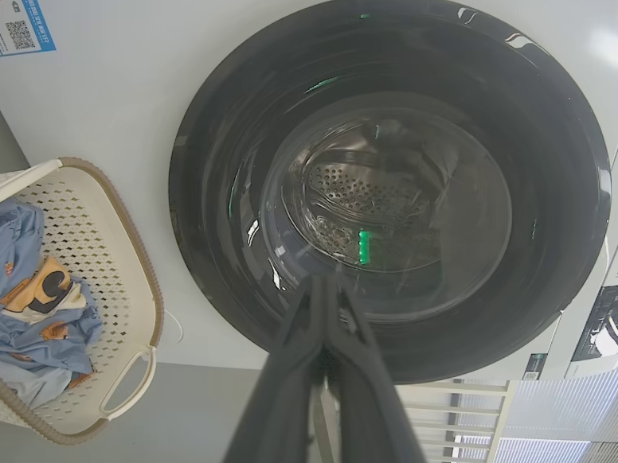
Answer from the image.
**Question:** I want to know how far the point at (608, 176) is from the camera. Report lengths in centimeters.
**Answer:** about 35.3 centimetres

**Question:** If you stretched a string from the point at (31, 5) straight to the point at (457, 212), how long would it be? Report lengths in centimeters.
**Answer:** about 49.6 centimetres

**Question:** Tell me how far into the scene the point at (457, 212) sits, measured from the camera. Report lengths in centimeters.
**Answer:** about 46.7 centimetres

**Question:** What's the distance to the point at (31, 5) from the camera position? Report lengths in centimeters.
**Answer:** about 37.4 centimetres

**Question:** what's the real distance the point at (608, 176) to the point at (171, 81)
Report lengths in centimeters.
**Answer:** about 43.6 centimetres

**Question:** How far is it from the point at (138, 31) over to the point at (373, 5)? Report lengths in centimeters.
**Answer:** about 22.4 centimetres

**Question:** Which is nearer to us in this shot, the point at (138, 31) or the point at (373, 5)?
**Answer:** the point at (373, 5)

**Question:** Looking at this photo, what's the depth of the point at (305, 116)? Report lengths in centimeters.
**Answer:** about 39.7 centimetres

